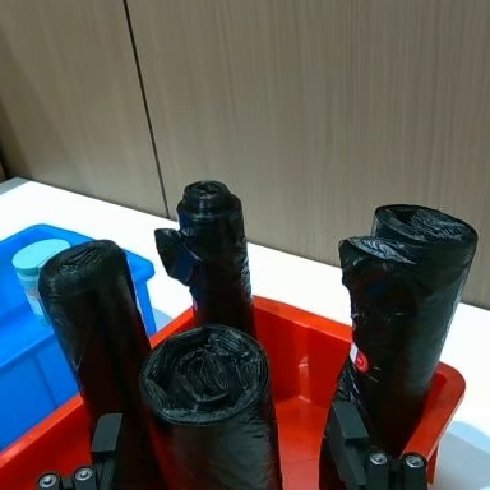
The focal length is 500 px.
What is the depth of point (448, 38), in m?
0.348
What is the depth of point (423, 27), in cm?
35.6
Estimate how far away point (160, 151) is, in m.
0.612
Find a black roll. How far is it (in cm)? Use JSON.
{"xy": [212, 424], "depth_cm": 14.3}
